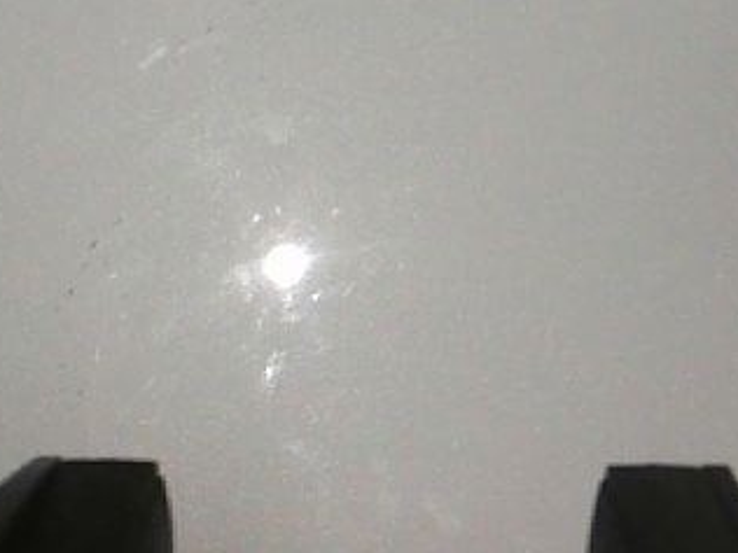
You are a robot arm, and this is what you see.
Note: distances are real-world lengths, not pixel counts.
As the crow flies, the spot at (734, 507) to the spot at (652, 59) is 29.9 cm.
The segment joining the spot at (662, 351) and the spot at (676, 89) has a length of 9.3 cm.
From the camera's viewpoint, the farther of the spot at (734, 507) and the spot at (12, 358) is the spot at (12, 358).
